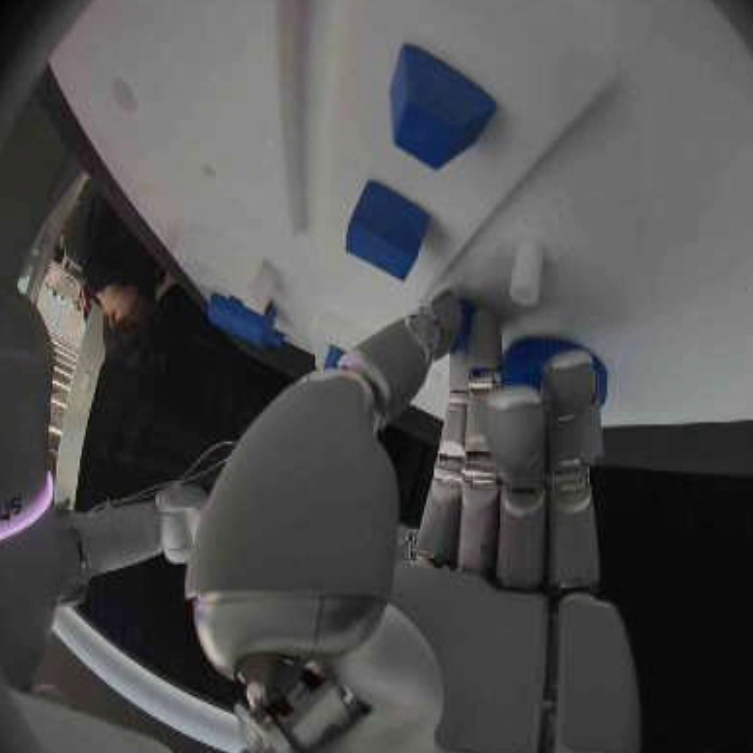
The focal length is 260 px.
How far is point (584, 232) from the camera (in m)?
0.06
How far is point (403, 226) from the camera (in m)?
0.07
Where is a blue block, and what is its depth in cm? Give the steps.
Pixel: (384, 228)
Endpoints: (370, 262), (402, 198)
Apparent size = sqrt((402 - 370)^2 + (262 - 198)^2) = 72 px
True size: about 1.9 cm
Distance = focal length * true size / apparent size = 260 * 1.9 / 72 = 6.9 cm
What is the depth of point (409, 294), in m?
0.13
